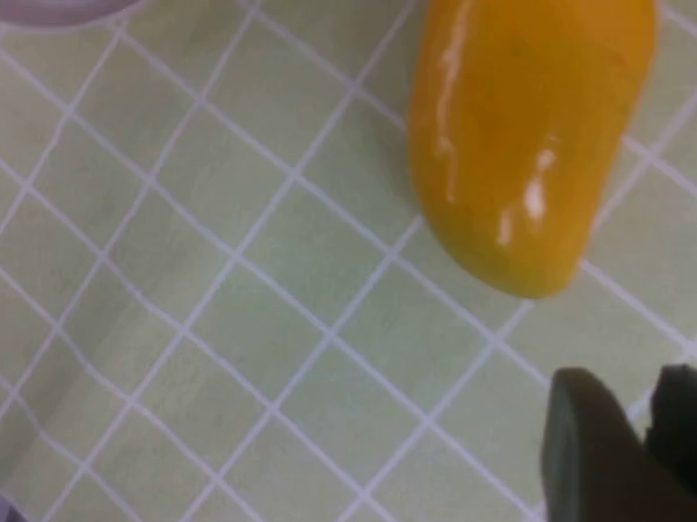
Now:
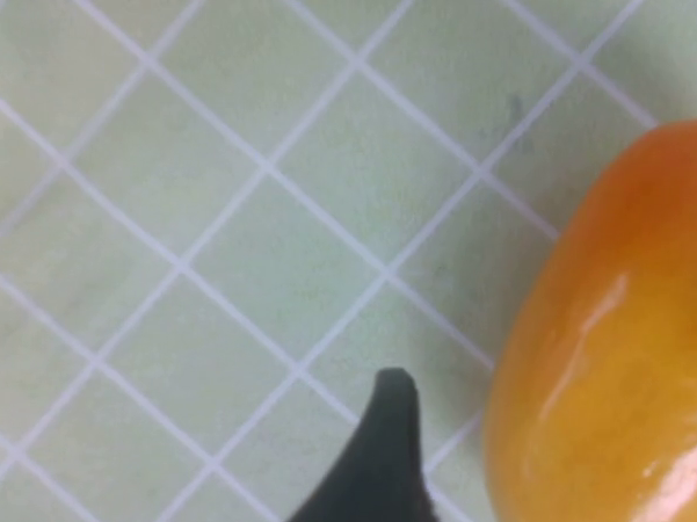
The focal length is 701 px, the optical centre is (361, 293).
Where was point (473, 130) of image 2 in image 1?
out of view
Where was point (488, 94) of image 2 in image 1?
out of view
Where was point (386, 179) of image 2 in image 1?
out of view
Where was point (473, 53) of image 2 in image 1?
out of view
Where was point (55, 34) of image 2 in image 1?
out of view
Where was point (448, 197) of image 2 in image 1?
out of view
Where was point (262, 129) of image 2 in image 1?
out of view
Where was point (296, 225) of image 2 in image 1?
out of view
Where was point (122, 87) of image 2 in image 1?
out of view
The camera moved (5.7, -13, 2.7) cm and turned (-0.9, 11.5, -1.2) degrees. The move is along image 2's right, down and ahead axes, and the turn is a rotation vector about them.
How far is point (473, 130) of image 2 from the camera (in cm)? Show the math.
Same point in image 1: out of view, so can't triangulate
Depth by eye ≈ 21.3 cm
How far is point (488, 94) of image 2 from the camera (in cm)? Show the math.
Same point in image 1: out of view, so can't triangulate
Depth by eye ≈ 21.2 cm
